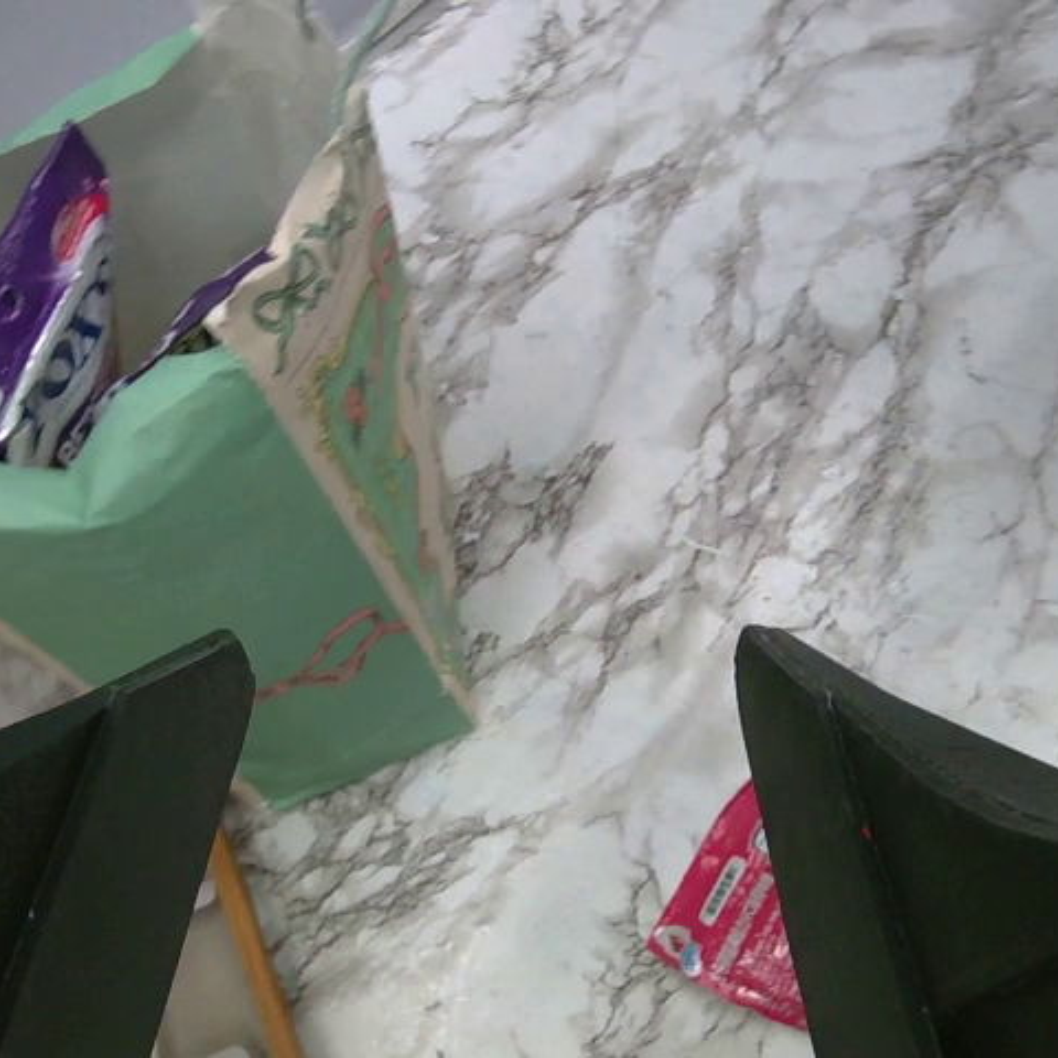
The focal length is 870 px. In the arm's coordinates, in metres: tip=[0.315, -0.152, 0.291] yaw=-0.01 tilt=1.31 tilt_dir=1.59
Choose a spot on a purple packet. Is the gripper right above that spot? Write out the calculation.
Purple packet: at (23, 358)
Spot straight below the gripper: (581, 831)
Error right in the picture ~ -0.160 m
Error up in the picture ~ 0.122 m
Picture right, in the arm's axes = (cos(yaw), sin(yaw)) = (cos(-0.01), sin(-0.01)) = (1.000, -0.010)
Picture up, in the arm's axes = (-sin(yaw), cos(yaw)) = (0.010, 1.000)
Move = error right * picture right + error up * picture up = -0.160 * (1.000, -0.010) + 0.122 * (0.010, 1.000) = (-0.159, 0.124) m
New position = tip + move = (0.315, -0.152) + (-0.159, 0.124) = (0.156, -0.028) m
Distance to move = sqrt((-0.159)**2 + 0.124**2) = 0.202 m
Lined up (within 0.02 m)? 0.202 >= 0.02, so no
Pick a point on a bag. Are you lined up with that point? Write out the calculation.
Bag: at (252, 494)
Spot straight below the gripper: (581, 831)
Error right in the picture ~ -0.074 m
Error up in the picture ~ 0.063 m
Picture right, in the arm's axes = (cos(yaw), sin(yaw)) = (cos(-0.01), sin(-0.01)) = (1.000, -0.010)
Picture up, in the arm's axes = (-sin(yaw), cos(yaw)) = (0.010, 1.000)
Move = error right * picture right + error up * picture up = -0.074 * (1.000, -0.010) + 0.063 * (0.010, 1.000) = (-0.073, 0.064) m
New position = tip + move = (0.315, -0.152) + (-0.073, 0.064) = (0.242, -0.088) m
Distance to move = sqrt((-0.073)**2 + 0.064**2) = 0.097 m
Lined up (within 0.02 m)? 0.097 >= 0.02, so no
